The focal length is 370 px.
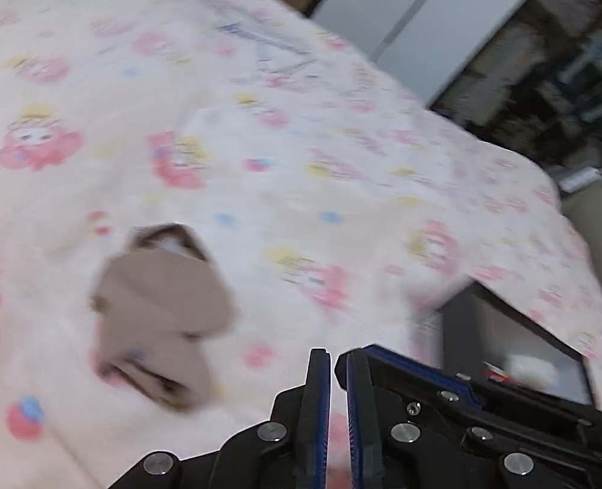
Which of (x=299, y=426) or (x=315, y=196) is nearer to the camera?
(x=299, y=426)

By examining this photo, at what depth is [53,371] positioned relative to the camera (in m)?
0.19

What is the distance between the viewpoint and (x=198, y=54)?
500 mm

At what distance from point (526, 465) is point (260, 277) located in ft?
0.98

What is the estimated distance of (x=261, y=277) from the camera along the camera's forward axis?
1.132 feet

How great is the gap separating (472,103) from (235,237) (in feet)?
6.24

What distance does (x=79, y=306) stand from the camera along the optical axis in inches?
8.88

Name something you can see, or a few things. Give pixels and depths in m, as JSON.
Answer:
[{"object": "container", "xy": [516, 350], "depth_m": 0.407}]

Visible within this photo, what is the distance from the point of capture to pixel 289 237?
40.2cm

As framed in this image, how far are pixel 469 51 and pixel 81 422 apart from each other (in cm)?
203.1

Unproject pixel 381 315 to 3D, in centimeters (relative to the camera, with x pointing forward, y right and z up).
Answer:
(36.9, 8.3, -7.3)

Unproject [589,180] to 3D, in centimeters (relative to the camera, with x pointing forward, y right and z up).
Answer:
(119.1, 121.1, 29.6)

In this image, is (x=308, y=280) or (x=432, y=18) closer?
(x=308, y=280)

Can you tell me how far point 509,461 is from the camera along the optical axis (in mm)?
60

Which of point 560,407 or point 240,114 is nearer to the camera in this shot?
point 560,407

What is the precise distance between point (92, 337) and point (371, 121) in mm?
716

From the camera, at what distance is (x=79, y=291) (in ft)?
0.76

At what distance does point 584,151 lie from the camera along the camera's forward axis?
1716 millimetres
